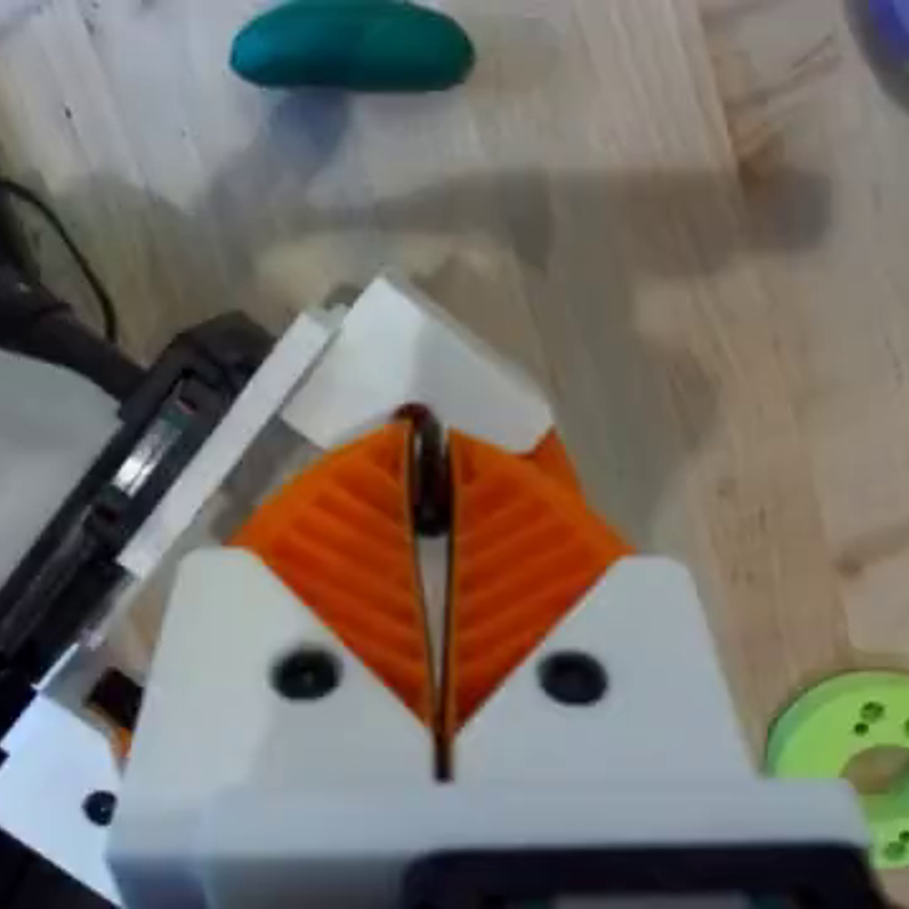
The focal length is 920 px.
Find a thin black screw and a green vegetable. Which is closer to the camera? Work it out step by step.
Thin black screw: at (422, 468), depth ~ 18.8 cm
Green vegetable: at (349, 44), depth ~ 33.8 cm
Comparison: 18.8 < 33.8
Closer: thin black screw
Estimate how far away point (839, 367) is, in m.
0.37
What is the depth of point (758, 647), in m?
0.41
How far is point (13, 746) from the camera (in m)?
0.24
